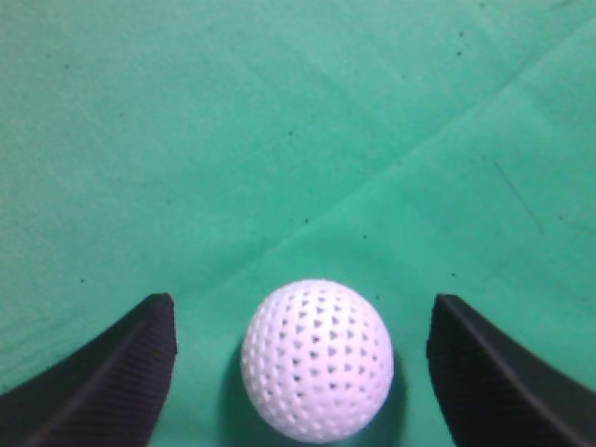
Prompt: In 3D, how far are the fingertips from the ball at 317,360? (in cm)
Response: Measured at the fingertips, my distance to the ball at 317,360 is 1.6 cm.

